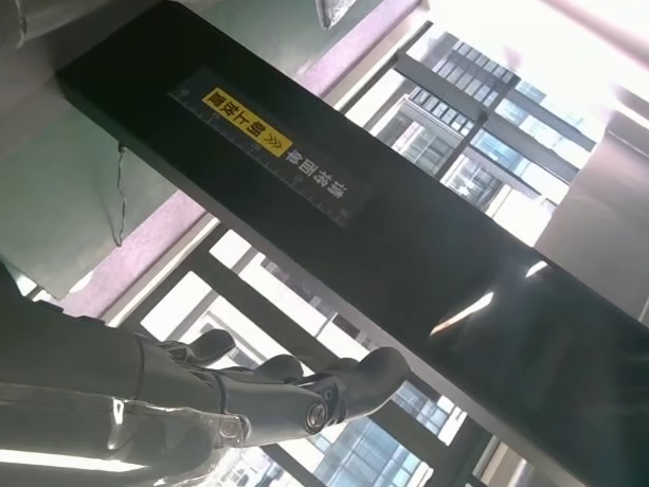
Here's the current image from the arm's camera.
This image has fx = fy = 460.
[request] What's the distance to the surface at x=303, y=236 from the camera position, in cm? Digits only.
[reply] 31.0
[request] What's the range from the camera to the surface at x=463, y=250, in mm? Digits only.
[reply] 323
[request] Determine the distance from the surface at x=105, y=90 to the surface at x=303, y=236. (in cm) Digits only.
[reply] 19.3
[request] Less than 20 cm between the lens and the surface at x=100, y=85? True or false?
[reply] false
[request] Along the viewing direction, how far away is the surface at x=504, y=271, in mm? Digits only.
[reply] 321
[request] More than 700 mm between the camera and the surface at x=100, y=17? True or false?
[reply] false
